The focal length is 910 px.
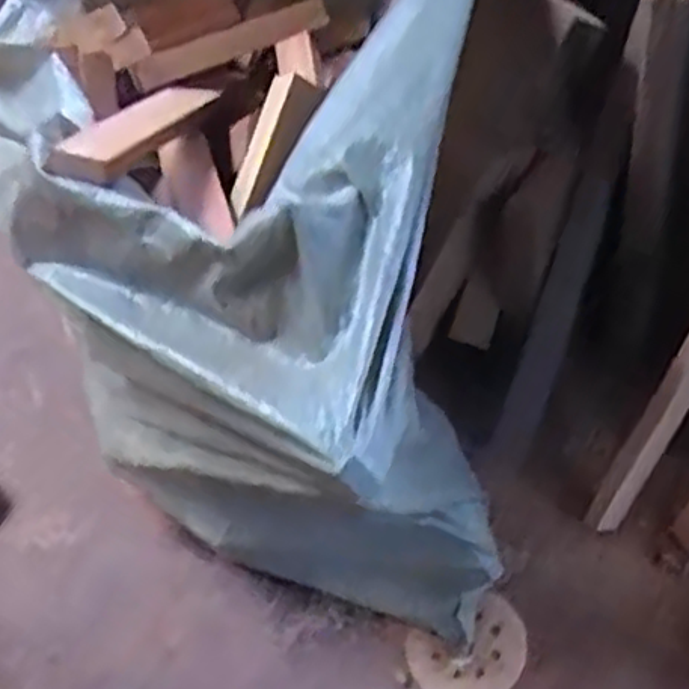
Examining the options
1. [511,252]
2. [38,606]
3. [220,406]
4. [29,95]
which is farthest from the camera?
[511,252]

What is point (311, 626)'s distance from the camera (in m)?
0.989

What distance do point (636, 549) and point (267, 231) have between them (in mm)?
585

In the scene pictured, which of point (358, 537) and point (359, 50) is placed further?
point (359, 50)

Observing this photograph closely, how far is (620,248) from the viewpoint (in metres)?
1.138

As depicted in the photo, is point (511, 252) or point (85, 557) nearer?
point (85, 557)

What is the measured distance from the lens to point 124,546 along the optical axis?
3.538ft

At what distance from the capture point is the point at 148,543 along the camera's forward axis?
1075mm

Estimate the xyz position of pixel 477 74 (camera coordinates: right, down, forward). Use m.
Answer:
(0.169, -0.344, 1.129)

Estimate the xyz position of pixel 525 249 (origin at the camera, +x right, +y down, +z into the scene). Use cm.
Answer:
(23.7, -12.4, 117.9)

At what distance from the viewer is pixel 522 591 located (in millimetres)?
1042

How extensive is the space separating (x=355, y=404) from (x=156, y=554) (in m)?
0.477

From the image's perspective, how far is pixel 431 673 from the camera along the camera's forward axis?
96.3 centimetres

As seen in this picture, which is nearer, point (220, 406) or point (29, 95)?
point (220, 406)

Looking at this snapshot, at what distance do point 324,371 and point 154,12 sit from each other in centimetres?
61.7

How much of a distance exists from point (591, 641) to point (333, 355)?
498 millimetres

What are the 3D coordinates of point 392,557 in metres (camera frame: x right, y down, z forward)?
(0.051, 0.216, 0.966)

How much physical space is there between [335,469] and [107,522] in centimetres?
51.8

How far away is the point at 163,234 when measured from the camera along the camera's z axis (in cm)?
74.0

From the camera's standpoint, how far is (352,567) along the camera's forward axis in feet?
3.220

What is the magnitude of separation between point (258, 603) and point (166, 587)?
10.4 cm

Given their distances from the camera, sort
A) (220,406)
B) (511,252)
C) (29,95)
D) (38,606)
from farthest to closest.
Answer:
(511,252) → (38,606) → (29,95) → (220,406)

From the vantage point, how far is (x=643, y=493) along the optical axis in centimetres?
104.0
